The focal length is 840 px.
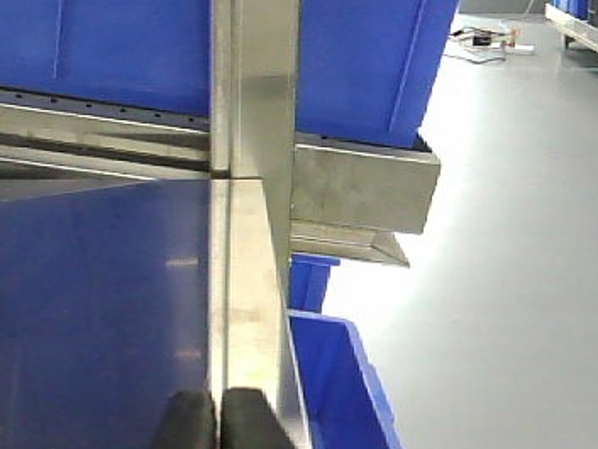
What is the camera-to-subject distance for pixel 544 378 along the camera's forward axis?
1.789m

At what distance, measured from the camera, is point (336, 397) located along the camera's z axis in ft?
3.805

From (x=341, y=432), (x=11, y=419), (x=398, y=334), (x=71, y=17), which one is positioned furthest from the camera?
(x=398, y=334)

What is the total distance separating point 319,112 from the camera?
0.724 meters

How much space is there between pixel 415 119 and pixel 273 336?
1.172 feet

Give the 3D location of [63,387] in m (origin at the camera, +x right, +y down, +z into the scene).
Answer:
(-0.105, 0.073, 0.364)

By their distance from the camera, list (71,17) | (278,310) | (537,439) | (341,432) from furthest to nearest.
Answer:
1. (537,439)
2. (341,432)
3. (71,17)
4. (278,310)

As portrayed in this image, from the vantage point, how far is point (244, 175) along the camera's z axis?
63.3cm

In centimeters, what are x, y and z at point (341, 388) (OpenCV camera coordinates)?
(5.6, 22.5, 115.2)

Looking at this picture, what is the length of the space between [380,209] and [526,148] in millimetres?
2566

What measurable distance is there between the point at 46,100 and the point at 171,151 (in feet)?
0.371

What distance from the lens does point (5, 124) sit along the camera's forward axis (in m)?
0.645

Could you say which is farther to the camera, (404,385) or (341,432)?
(404,385)

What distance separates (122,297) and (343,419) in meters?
0.724

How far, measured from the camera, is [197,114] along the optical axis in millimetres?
716

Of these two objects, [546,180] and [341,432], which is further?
[546,180]

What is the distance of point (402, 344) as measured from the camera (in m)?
1.881

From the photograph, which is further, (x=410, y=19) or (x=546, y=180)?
(x=546, y=180)

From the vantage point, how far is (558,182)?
9.345ft

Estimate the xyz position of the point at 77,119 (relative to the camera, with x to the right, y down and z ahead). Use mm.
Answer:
(-175, -83, 648)

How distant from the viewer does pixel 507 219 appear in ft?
8.371

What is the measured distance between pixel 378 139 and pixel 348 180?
60mm

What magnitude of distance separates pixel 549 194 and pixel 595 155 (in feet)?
1.574
